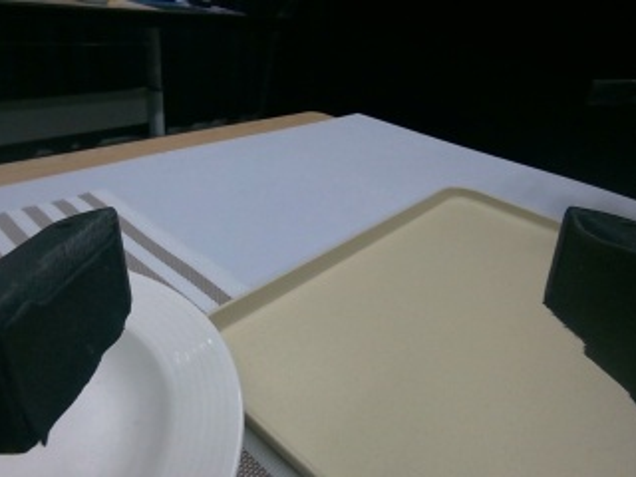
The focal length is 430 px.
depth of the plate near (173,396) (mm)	182
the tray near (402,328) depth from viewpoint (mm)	282
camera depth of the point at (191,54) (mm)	1755
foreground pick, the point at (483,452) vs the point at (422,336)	point at (483,452)
